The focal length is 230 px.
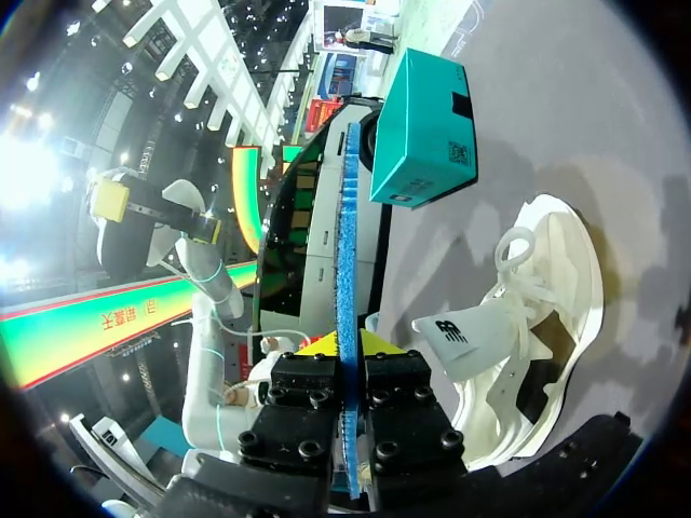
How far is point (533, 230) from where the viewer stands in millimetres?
156

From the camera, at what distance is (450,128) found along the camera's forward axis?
0.344m

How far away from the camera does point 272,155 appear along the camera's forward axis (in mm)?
5817

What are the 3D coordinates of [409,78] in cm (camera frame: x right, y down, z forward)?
(11.2, -32.2, 33.6)

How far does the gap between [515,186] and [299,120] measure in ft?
22.585

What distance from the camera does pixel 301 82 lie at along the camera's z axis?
5798 millimetres

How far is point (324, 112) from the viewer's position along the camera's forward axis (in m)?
5.688

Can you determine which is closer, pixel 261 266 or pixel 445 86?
pixel 445 86

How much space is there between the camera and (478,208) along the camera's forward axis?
1.130ft

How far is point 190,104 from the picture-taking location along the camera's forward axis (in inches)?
154.92

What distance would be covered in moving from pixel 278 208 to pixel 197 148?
446.0 cm

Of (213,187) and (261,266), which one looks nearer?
(261,266)

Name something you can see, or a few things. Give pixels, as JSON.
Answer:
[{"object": "dark insole", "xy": [346, 248]}]

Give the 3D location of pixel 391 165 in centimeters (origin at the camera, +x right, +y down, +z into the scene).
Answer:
(13.0, -26.4, 69.2)

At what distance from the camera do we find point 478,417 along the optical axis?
158 mm

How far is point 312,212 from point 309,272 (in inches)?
27.70

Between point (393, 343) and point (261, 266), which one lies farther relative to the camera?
point (261, 266)
